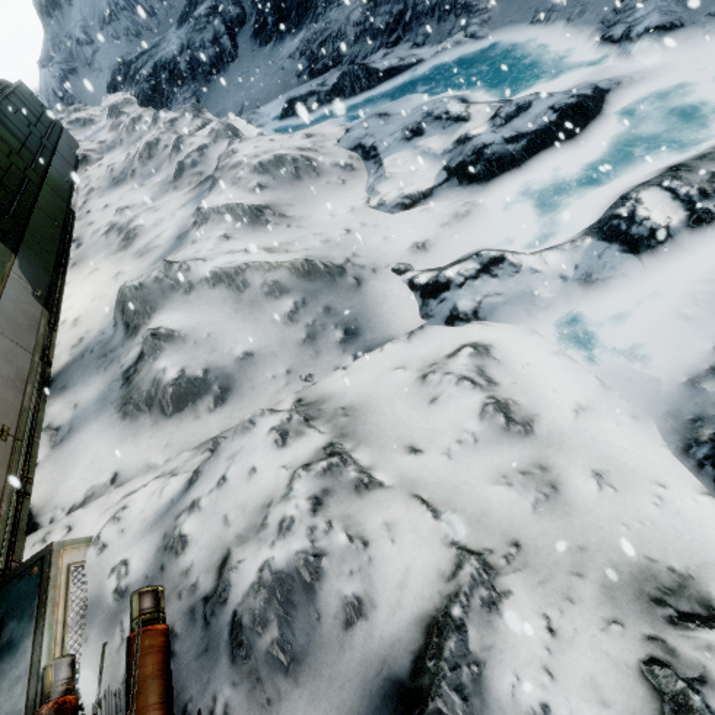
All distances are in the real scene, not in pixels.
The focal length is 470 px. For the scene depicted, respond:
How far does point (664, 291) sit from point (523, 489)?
9.46 feet

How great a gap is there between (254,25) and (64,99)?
1742 centimetres

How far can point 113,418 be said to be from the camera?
579cm

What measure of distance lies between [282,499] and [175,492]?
58.7 inches

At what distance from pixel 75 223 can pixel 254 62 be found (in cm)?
891

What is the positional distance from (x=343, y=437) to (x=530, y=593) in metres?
1.90

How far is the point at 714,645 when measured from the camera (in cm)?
243

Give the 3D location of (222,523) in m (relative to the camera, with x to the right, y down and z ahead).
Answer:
(-1.09, 1.32, 3.84)

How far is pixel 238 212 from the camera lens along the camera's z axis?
25.1ft

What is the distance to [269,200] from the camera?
27.2 ft

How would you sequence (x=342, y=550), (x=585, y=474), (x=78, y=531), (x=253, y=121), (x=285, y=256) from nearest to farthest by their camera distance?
1. (x=342, y=550)
2. (x=585, y=474)
3. (x=78, y=531)
4. (x=285, y=256)
5. (x=253, y=121)

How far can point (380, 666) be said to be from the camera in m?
2.97

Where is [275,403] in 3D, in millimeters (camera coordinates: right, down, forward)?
(-947, 513, 5391)

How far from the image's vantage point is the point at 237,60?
16.4 meters

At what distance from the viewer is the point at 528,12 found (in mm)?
9814

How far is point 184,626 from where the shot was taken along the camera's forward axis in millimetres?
3539

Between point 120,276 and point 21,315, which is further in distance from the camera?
point 120,276

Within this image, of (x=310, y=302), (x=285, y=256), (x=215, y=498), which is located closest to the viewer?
(x=215, y=498)

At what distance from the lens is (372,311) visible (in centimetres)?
594

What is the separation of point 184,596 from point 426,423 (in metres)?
2.37

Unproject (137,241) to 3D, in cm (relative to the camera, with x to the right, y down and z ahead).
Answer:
(-436, -232, 908)

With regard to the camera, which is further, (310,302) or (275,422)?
(310,302)
